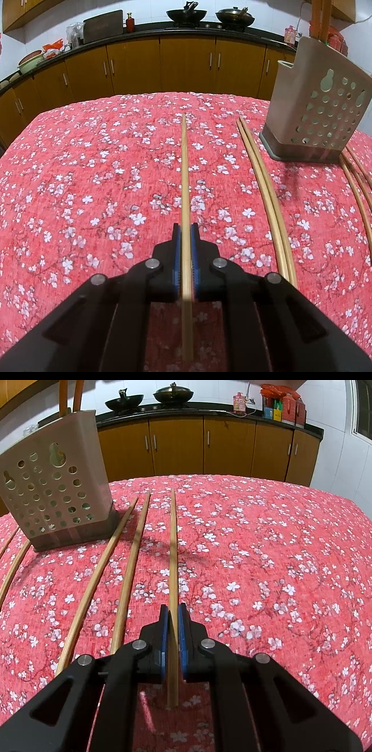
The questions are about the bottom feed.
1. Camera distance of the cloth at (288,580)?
Depth: 14.7 cm.
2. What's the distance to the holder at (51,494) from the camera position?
The camera is 12.8 cm from the holder at (51,494).
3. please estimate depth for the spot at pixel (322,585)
That's 14.2 cm.
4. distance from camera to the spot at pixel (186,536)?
That's 18.5 cm.
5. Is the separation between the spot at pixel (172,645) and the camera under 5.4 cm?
No.
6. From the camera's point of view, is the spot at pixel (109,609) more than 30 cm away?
No.
